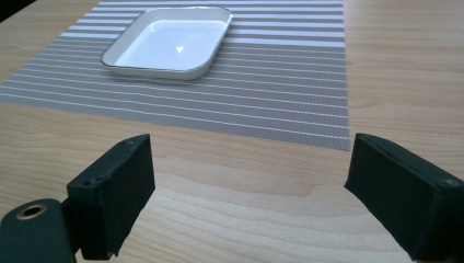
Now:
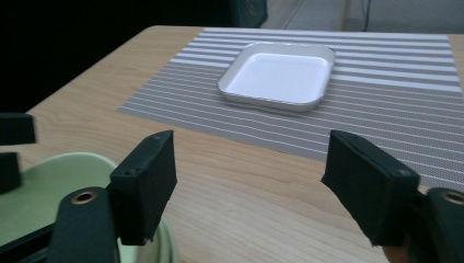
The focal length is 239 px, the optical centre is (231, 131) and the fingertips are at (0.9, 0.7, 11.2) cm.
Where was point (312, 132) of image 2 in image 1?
[199, 100]
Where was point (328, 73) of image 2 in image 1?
[222, 37]
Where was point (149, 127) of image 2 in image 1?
[21, 113]
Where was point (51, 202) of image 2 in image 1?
out of view
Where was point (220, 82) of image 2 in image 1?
[106, 55]
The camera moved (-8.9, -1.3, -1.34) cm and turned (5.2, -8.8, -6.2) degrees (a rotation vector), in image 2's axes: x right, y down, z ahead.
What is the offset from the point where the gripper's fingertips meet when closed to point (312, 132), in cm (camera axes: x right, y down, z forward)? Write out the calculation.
In image 1: (199, 100)
Lens distortion: small
With the camera's turn undone = (199, 100) rotated by (-5.2, 8.8, 6.2) degrees = (238, 121)
Shift in x = 238 - 312 = -74 px
Pixels from centre = 238 - 231 = 7 px
Depth = (focal length · move right - pixels from centre · move ahead) / shift = (239 · (-8.9) - 7 · (-1.34)) / (-74) = (-2127.1 - (-9.38)) / (-74) = -2117.72 / (-74) = 28.6 cm
Right of the camera = (x - centre x) · depth / focal length = (312 - 231) · 28.6 / 239 = 9.7 cm
Down from the camera = (y - centre y) · depth / focal length = (132 - 131) · 28.6 / 239 = 0.1 cm
From the fingertips = (right, down, depth) - fingertips = (9.7, 0.1, 28.6) - (0.9, 0.7, 11.2) = (8.8, -0.6, 17.4) cm
Between the fingers? no
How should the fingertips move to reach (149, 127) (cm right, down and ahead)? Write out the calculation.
In image 1: (21, 113)
Lens distortion: small
With the camera's turn undone = (21, 113) rotated by (-5.2, 8.8, 6.2) degrees = (81, 117)
Shift in x = 81 - 149 = -68 px
Pixels from centre = 81 - 231 = -150 px
Depth = (focal length · move right - pixels from centre · move ahead) / shift = (239 · (-8.9) - (-150) · (-1.34)) / (-68) = (-2127.1 - 201) / (-68) = -2328.1 / (-68) = 34.2 cm
Right of the camera = (x - centre x) · depth / focal length = (149 - 231) · 34.2 / 239 = -11.7 cm
Down from the camera = (y - centre y) · depth / focal length = (127 - 131) · 34.2 / 239 = -0.6 cm
From the fingertips = (right, down, depth) - fingertips = (-11.7, -0.6, 34.2) - (0.9, 0.7, 11.2) = (-12.6, -1.3, 23.0) cm
Between the fingers? no
